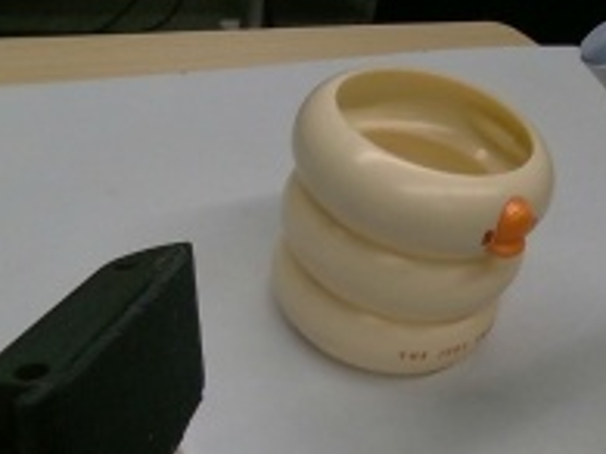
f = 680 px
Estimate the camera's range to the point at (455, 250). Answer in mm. About 232 millimetres.
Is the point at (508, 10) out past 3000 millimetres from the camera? No.
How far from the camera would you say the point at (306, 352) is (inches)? About 11.3 inches.
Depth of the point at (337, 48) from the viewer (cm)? About 57.4 centimetres.
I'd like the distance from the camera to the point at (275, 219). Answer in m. About 0.356 metres.
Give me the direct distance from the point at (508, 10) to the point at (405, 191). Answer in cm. About 120.5 centimetres.
